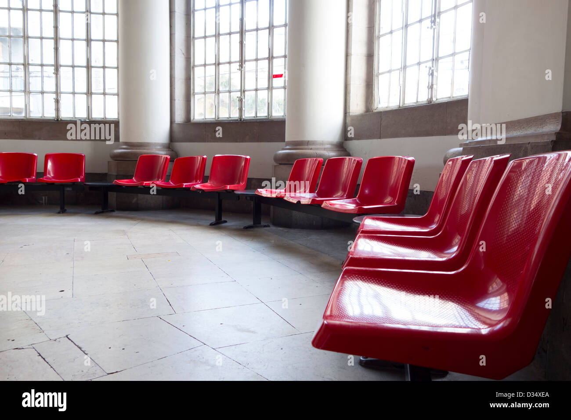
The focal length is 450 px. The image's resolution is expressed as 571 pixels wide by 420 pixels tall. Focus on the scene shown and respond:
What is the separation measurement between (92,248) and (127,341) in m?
2.68

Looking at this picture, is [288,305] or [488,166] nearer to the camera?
[488,166]

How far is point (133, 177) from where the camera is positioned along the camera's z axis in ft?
28.2

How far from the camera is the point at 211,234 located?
18.7ft

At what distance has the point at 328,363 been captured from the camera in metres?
2.03

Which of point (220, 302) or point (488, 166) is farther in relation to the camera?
point (220, 302)

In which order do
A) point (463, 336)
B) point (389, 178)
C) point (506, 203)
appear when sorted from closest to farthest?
point (463, 336) < point (506, 203) < point (389, 178)

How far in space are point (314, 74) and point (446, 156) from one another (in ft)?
8.61

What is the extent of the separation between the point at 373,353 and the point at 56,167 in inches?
339

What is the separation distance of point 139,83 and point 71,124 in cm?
207

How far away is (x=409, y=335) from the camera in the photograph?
44.2 inches

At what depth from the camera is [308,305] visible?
9.43 feet

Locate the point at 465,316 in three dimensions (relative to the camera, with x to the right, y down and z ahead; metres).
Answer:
(0.53, 0.31, 1.31)

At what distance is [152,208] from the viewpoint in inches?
333

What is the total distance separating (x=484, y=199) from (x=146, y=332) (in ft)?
5.85

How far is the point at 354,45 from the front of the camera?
668 centimetres

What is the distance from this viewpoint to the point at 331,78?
6570 millimetres

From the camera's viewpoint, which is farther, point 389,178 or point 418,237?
point 389,178

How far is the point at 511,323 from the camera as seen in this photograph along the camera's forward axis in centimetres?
107

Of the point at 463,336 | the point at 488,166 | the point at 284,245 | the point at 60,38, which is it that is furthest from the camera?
the point at 60,38

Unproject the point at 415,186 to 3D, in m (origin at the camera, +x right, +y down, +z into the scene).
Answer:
(1.63, -0.29, 5.65)
